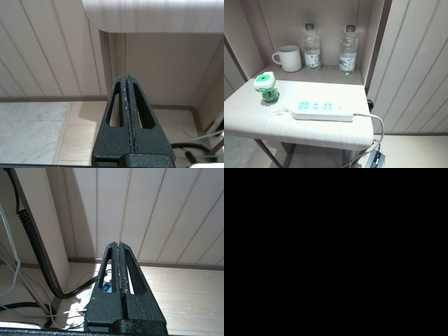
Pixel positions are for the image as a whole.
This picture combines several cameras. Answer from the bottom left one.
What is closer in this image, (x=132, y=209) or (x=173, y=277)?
(x=132, y=209)

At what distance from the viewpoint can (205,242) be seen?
2.459 feet

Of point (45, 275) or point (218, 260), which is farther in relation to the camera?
point (218, 260)

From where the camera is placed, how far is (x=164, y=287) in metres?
0.826

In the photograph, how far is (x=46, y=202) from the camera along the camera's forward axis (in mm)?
498

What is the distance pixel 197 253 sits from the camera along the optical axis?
816 mm

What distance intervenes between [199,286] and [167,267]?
190 mm

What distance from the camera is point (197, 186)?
549 millimetres

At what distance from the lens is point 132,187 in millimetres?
572

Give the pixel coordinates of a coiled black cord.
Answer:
(31,238)

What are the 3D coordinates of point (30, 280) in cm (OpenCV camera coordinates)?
(-46.6, 16.4, 83.1)

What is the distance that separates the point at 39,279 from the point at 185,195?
820 millimetres

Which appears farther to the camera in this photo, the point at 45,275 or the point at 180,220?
the point at 180,220

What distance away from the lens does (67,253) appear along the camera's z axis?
90.3cm

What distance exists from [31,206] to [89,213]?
0.313 metres

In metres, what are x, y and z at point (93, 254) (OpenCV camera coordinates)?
(-0.114, 0.015, 0.899)

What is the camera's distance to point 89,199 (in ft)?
2.033

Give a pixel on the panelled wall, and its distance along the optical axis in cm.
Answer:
[164, 214], 64.8 cm

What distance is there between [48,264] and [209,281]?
84.5 cm
